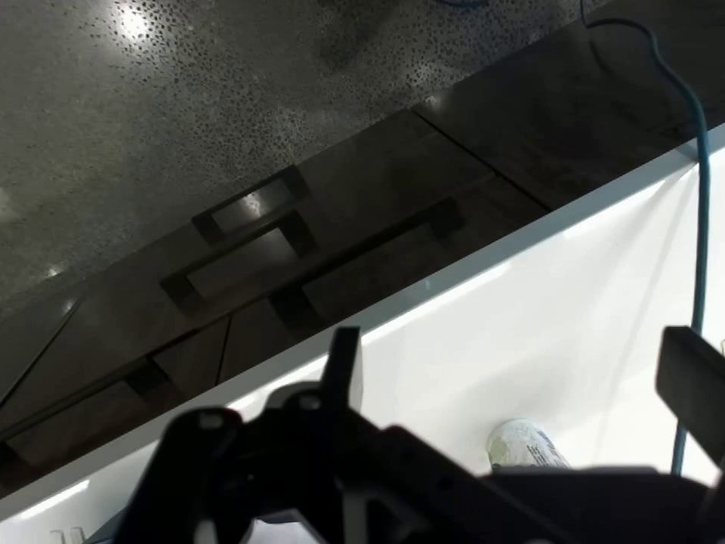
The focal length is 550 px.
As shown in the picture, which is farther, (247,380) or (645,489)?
(247,380)

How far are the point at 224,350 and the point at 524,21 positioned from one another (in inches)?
39.60

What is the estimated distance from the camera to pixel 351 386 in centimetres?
13.3

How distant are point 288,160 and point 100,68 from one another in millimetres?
407

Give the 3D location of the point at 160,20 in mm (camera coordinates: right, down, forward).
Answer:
(-398, -498, 1139)

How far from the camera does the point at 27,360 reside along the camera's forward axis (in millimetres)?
868

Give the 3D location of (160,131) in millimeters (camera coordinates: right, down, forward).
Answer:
(-428, -299, 1226)

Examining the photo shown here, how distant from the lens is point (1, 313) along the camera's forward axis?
1.360 m

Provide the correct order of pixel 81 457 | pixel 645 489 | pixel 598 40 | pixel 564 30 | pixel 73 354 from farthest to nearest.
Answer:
1. pixel 564 30
2. pixel 598 40
3. pixel 73 354
4. pixel 81 457
5. pixel 645 489

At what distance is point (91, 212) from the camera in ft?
4.202

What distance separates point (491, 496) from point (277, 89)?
4.009 feet

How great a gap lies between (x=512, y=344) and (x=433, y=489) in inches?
17.04

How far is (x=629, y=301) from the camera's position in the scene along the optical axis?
48.8cm

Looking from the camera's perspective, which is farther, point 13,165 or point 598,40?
point 13,165

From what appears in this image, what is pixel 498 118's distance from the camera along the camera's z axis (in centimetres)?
81.9

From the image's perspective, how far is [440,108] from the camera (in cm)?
105.3

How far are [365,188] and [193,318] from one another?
29.2 centimetres

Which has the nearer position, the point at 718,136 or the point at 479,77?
the point at 718,136

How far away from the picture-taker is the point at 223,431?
0.108 metres

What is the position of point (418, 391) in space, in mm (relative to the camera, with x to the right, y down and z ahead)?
(52, 109, 505)

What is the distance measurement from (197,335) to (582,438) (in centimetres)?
43.6

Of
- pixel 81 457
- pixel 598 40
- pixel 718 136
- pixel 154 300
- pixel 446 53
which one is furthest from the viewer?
pixel 446 53

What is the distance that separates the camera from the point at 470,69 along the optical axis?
1219mm
